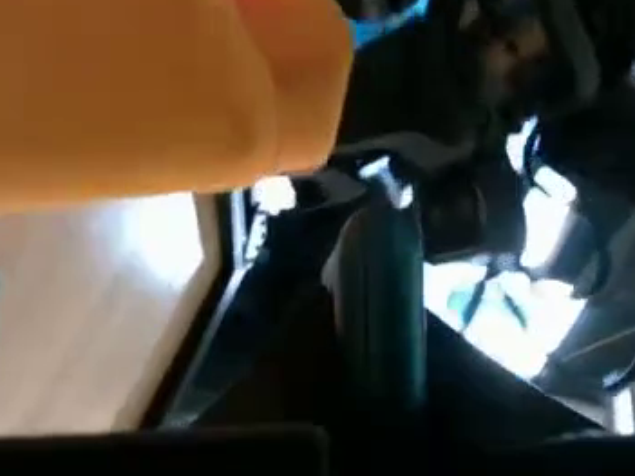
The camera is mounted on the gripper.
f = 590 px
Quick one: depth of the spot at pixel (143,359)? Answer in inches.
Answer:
About 20.5 inches from the camera.
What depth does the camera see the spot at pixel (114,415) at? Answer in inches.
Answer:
Maybe 19.2 inches.
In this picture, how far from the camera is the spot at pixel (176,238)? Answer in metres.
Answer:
It's roughly 0.524 metres from the lens.
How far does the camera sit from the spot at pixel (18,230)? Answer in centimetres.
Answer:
Its depth is about 30.9 centimetres.
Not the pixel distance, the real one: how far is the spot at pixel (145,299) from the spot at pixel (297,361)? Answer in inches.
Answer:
About 17.4 inches.
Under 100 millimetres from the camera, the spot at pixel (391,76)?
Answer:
no
